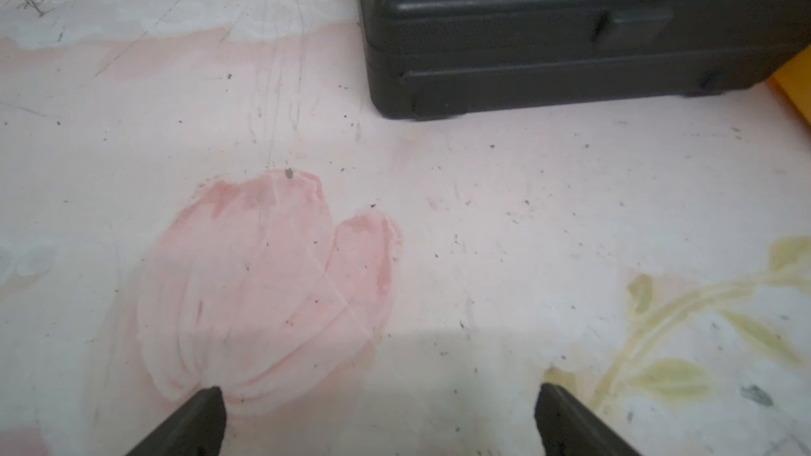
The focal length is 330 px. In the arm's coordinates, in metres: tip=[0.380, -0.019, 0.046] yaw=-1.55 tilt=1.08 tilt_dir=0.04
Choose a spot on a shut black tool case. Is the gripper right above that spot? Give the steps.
Shut black tool case: pixel (579, 17)
Where the gripper would land: (381, 418)
Error right in the picture ≈ 0.087 m
Error up in the picture ≈ 0.135 m
Picture right, in the arm's axes = (cos(yaw), sin(yaw)) = (cos(-1.55), sin(-1.55)) = (0.021, -1.000)
Picture up, in the arm's axes = (-sin(yaw), cos(yaw)) = (1.000, 0.021)
Move = error right × picture right + error up × picture up = 0.087 × (0.021, -1.000) + 0.135 × (1.000, 0.021) = (0.137, -0.084) m
Goal = tip + move = (0.380, -0.019) + (0.137, -0.084) = (0.517, -0.103) m
Distance to move = √(0.137² + (-0.084)²) = 0.161 m
Lined up (within 0.02 m)? 0.161 ≥ 0.02, so no
